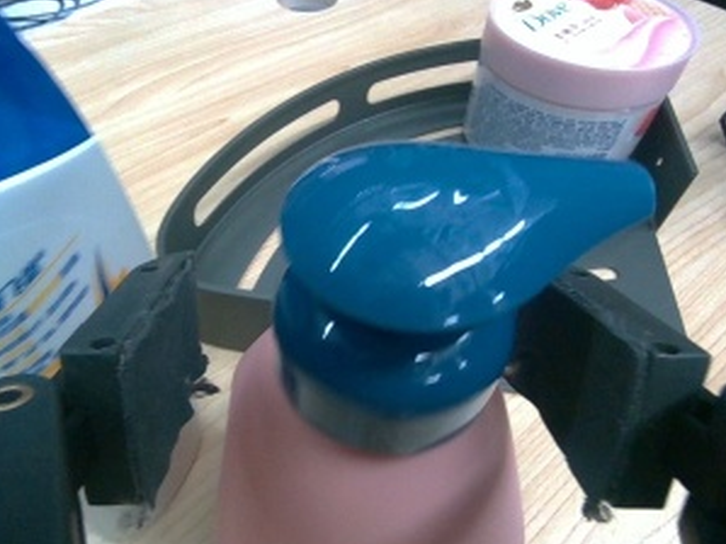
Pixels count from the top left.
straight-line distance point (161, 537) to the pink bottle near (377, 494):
12 centimeters
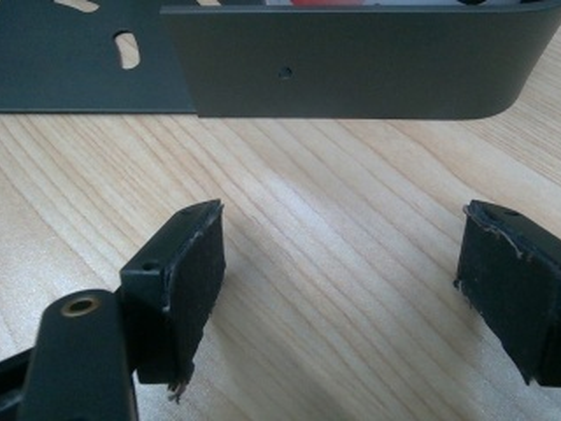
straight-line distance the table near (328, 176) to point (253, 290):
4 centimeters
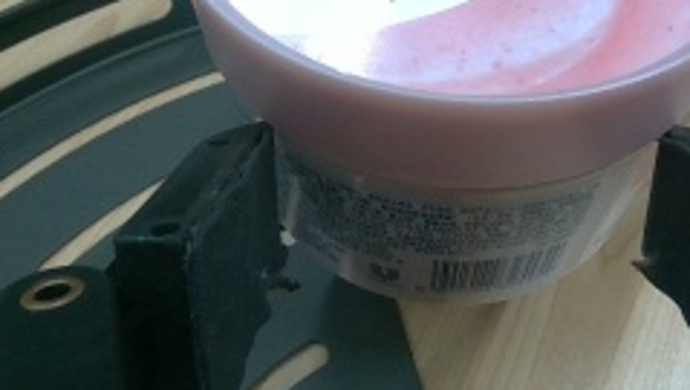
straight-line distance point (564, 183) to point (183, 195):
5 centimeters
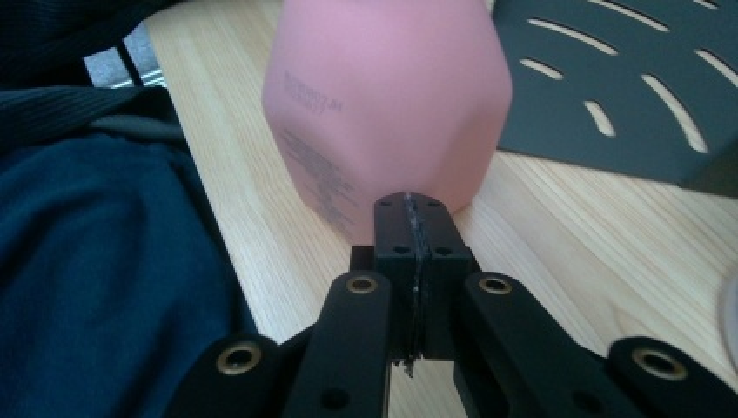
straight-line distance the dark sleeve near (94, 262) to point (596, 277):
23 centimeters
